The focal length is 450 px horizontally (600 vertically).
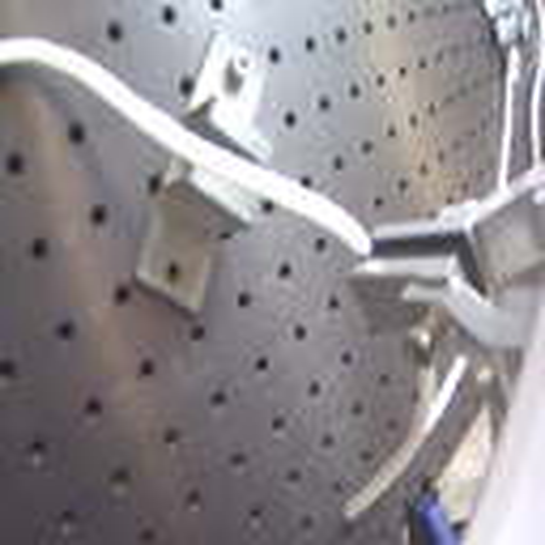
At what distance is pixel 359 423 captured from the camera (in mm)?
240

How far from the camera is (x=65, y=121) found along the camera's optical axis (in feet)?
0.481

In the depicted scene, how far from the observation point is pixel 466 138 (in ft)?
1.014

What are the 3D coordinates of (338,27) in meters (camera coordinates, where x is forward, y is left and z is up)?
(0.228, -0.034, 0.101)

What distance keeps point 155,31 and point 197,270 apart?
0.248ft

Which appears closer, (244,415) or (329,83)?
(244,415)

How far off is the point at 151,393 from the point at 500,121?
1.086 ft

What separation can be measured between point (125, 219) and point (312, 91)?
10.7 centimetres

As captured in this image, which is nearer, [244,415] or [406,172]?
[244,415]

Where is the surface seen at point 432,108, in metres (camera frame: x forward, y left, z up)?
(0.283, -0.105, 0.085)

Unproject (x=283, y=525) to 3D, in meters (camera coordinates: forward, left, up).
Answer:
(0.210, -0.003, -0.093)

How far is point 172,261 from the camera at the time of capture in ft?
0.562

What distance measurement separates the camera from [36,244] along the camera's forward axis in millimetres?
147

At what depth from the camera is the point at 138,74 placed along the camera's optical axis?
0.535 feet

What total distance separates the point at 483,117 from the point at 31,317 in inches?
13.03

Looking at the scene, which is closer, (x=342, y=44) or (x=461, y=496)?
(x=342, y=44)

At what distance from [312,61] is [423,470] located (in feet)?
0.682

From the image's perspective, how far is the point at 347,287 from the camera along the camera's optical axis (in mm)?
232

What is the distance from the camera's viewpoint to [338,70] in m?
0.228

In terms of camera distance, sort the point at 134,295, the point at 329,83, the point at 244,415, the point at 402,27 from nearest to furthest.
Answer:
the point at 134,295
the point at 244,415
the point at 329,83
the point at 402,27

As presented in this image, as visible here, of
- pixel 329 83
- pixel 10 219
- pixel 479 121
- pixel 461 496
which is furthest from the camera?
pixel 461 496

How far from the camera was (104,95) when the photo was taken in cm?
13.8

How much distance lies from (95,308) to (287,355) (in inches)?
3.59
